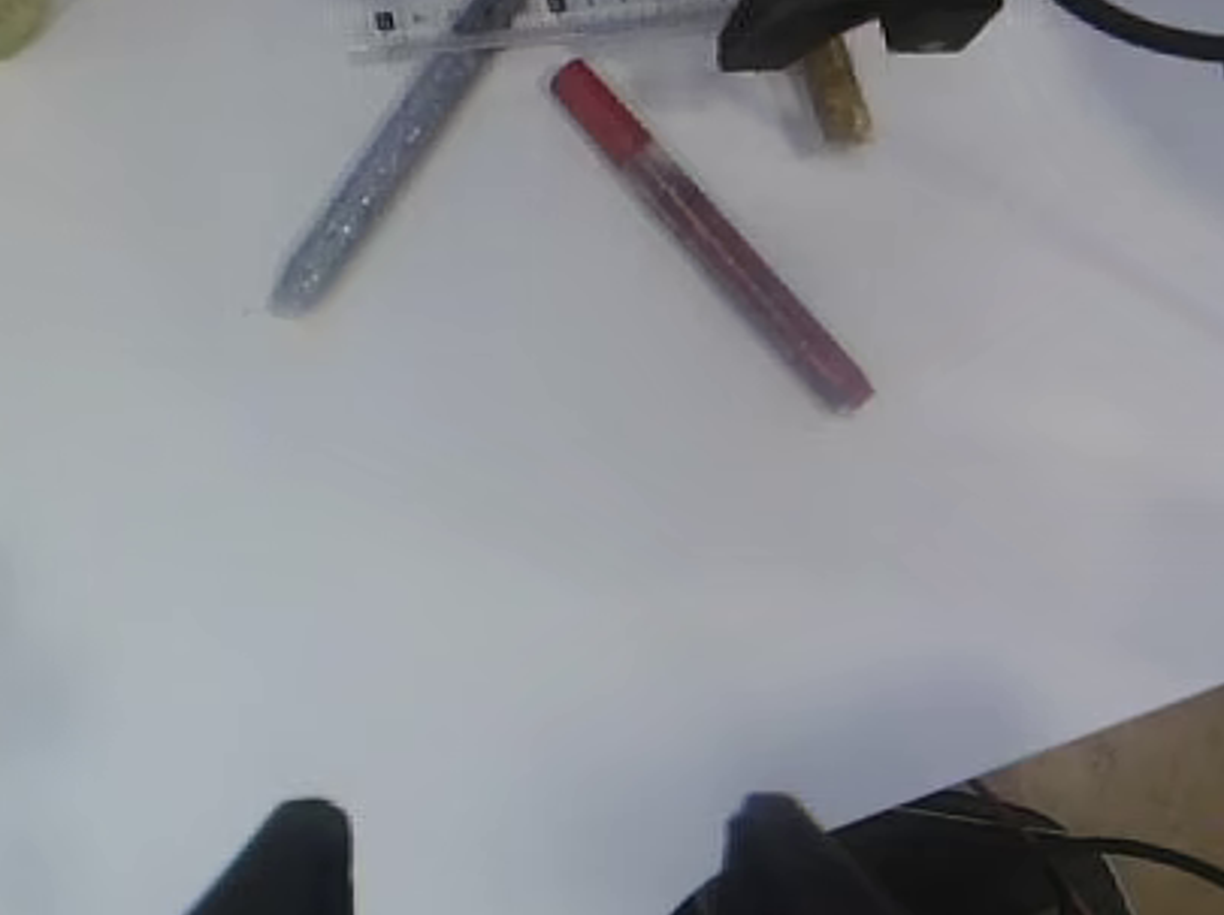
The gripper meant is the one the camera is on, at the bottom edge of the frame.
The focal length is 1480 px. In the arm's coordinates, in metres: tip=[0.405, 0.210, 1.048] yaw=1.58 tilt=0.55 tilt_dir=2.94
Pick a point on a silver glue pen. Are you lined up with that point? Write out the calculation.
Silver glue pen: pixel (445, 77)
Where the gripper would land: (390, 805)
Error right in the picture ≈ 0.011 m
Error up in the picture ≈ 0.205 m
Picture right, in the arm's axes = (cos(yaw), sin(yaw)) = (cos(1.58), sin(1.58)) = (-0.009, 1.000)
Picture up, in the arm's axes = (-sin(yaw), cos(yaw)) = (-1.000, -0.009)
Move = error right * picture right + error up * picture up = 0.011 * (-0.009, 1.000) + 0.205 * (-1.000, -0.009) = (-0.205, 0.009) m
New position = tip + move = (0.405, 0.210) + (-0.205, 0.009) = (0.200, 0.219) m
Length of the move = sqrt((-0.205)^2 + 0.009^2) = 0.205 m
Lined up (within 0.02 m)? 0.205 >= 0.02, so no
